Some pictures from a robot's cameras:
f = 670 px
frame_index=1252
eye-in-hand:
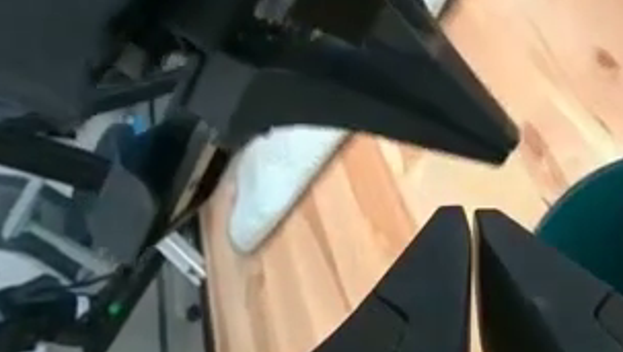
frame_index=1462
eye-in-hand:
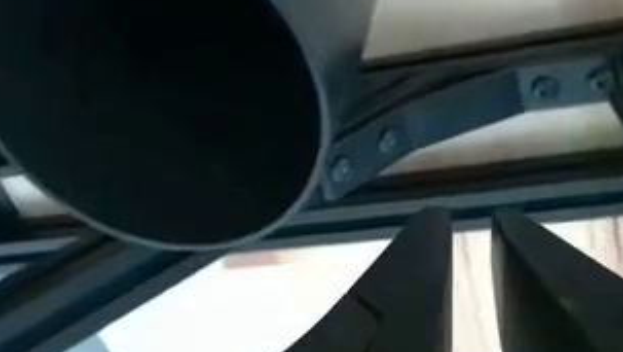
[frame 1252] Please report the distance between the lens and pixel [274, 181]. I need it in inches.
26.0 in
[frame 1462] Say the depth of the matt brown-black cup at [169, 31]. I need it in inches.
7.7 in
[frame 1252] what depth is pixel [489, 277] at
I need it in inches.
3.6 in
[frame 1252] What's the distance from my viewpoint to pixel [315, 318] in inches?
21.7 in
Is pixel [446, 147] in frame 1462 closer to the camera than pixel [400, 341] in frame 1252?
no
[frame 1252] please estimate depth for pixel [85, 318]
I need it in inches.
37.3 in
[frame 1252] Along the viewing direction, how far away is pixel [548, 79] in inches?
16.0 in
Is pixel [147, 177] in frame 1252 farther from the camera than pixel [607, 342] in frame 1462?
yes
